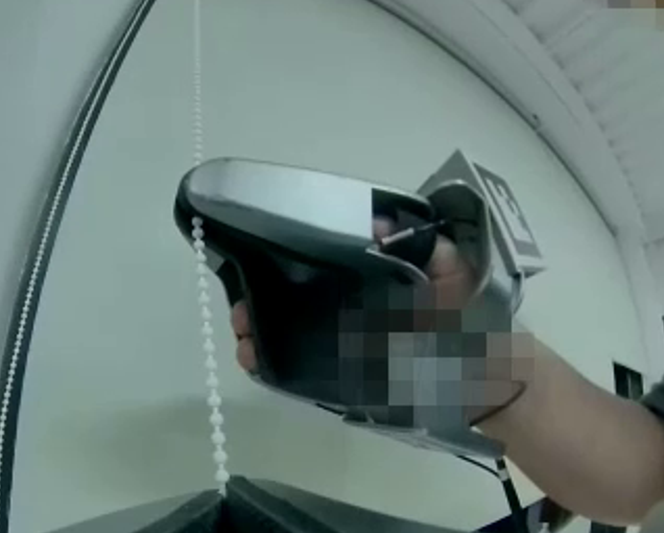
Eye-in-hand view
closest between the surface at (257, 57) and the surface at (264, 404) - the surface at (264, 404)
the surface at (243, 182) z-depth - 120 mm
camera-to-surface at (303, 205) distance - 126 mm
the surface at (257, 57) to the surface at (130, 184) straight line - 339 mm
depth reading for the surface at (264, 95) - 434 mm
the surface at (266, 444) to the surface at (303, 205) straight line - 209 mm
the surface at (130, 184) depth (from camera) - 267 mm
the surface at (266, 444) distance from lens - 236 mm
